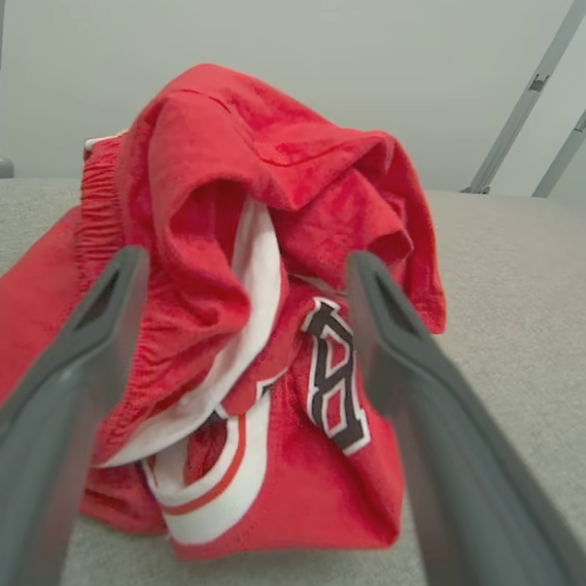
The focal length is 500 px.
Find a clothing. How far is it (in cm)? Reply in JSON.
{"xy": [247, 460], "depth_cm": 16.8}
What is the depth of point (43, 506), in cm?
6.1
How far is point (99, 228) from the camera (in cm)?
19.0
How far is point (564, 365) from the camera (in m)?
0.357
